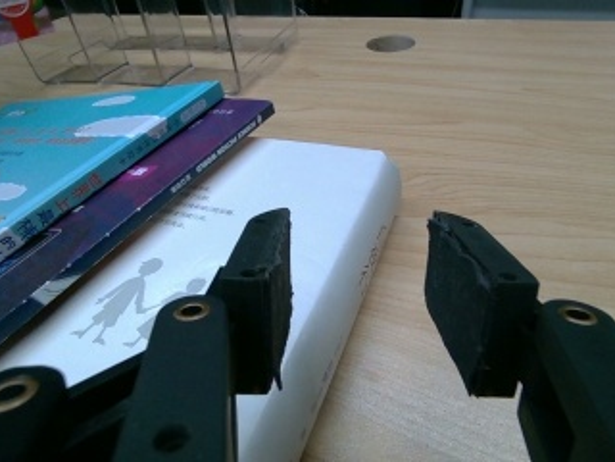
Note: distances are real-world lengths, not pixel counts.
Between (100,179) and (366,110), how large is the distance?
0.20 metres

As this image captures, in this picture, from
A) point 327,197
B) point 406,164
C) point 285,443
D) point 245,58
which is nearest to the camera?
point 285,443

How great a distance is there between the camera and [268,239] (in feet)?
0.28

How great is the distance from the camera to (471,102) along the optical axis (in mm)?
313

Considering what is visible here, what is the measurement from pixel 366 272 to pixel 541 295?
79 millimetres

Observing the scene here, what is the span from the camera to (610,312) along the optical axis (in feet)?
0.55

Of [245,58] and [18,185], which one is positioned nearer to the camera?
[18,185]

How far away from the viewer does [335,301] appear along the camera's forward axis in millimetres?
151

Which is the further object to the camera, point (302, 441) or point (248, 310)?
point (302, 441)

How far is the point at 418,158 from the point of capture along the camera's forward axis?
0.872ft

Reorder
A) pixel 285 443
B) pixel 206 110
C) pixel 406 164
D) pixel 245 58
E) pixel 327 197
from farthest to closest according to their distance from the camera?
1. pixel 245 58
2. pixel 406 164
3. pixel 206 110
4. pixel 327 197
5. pixel 285 443

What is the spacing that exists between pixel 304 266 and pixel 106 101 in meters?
0.20

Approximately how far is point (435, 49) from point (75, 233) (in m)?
0.36

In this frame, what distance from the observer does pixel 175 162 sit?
0.20 metres

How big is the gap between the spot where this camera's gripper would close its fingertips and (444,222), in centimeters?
2.7

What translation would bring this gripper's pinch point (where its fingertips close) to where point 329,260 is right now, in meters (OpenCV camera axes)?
(-0.005, 0.005, 0.046)

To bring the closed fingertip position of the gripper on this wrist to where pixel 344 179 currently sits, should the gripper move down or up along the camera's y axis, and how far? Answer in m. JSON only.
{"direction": "up", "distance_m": 0.030}

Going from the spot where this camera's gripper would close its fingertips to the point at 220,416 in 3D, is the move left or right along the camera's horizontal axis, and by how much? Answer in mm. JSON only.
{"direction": "left", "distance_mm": 24}

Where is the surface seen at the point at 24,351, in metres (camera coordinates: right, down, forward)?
(-0.094, 0.040, 0.143)

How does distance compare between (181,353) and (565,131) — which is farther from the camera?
(565,131)

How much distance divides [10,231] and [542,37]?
1.482ft

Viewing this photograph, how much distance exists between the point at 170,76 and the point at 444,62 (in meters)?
0.26

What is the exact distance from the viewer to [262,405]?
0.395 ft

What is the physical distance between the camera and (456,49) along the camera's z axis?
0.40m

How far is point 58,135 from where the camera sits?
0.805 ft

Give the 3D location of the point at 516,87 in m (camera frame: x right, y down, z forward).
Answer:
(0.166, -0.114, 0.324)

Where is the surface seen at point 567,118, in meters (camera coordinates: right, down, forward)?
(0.182, -0.078, 0.282)
